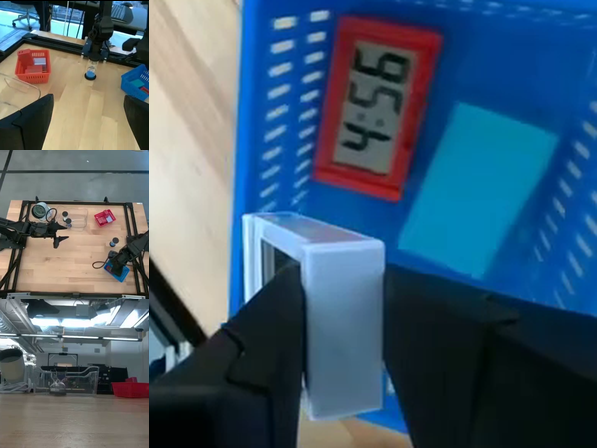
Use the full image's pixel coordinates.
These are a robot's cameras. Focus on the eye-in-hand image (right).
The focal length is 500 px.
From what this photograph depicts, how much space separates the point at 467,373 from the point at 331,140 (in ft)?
0.444

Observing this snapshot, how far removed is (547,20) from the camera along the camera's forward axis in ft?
0.527

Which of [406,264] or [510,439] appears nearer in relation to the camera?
[510,439]

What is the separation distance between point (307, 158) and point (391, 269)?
0.101 m

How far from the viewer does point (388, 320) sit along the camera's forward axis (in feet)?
0.318

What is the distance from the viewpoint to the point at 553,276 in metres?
0.178

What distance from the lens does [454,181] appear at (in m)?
0.181

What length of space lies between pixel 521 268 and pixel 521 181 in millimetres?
42

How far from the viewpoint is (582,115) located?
0.176 metres

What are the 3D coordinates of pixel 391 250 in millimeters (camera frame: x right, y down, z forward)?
(7, 11, 218)

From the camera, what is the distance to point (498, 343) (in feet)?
0.209

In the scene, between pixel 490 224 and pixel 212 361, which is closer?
pixel 212 361

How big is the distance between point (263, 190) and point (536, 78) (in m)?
0.100

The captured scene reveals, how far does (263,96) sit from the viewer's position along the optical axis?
14.6cm

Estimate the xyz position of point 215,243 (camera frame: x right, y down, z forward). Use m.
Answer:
(-0.079, 0.010, 0.241)

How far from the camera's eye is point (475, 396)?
65mm

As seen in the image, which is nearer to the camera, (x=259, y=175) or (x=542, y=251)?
(x=259, y=175)

